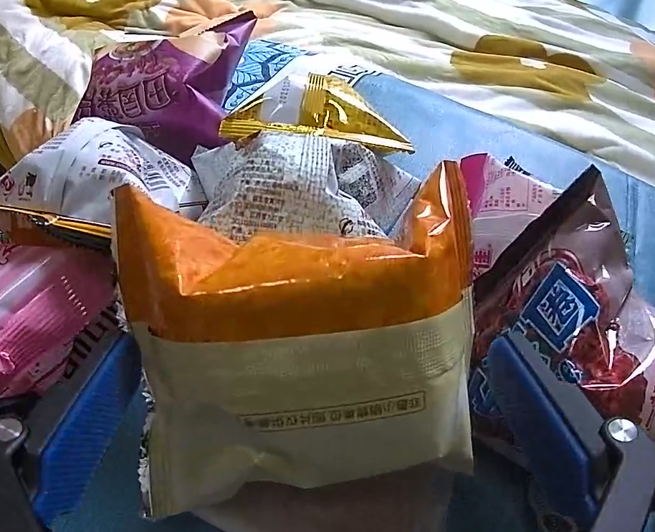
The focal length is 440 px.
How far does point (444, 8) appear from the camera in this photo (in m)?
0.694

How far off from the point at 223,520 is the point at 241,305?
8.4 cm

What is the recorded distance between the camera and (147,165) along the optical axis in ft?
0.492

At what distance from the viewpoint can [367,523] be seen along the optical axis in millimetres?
118

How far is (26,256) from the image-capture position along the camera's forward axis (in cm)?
14.0

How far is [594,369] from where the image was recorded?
99mm

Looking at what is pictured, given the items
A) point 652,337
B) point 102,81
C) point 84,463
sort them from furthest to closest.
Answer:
point 102,81 > point 652,337 > point 84,463

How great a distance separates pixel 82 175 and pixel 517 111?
530 mm

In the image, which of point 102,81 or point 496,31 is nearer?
point 102,81

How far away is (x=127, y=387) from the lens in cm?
10.2

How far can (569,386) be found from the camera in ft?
0.278

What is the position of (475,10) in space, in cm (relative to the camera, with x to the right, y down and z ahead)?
(28.5, -47.1, 69.0)

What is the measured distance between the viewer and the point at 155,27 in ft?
2.248

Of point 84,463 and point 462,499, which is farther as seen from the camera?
point 462,499

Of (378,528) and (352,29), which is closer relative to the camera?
(378,528)

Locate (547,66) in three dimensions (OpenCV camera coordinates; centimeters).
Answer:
(35.7, -30.7, 58.6)

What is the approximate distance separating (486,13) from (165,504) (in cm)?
86.5

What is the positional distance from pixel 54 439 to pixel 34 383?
3.21 inches

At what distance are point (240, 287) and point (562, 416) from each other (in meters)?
0.072

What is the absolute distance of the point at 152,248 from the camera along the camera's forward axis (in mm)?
93

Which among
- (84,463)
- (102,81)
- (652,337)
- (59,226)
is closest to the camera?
(84,463)

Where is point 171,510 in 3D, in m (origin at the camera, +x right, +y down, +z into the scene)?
(-0.045, 0.075, 0.111)

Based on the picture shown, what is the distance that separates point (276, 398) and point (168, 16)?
0.834 m
